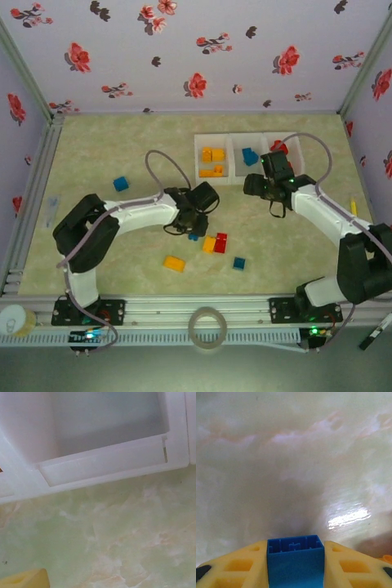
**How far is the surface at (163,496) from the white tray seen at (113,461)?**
57mm

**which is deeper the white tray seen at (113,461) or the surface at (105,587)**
the surface at (105,587)

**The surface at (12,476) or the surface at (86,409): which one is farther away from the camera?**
the surface at (86,409)

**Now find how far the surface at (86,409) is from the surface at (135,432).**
52mm

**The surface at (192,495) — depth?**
174mm

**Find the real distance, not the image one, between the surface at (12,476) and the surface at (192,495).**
141mm

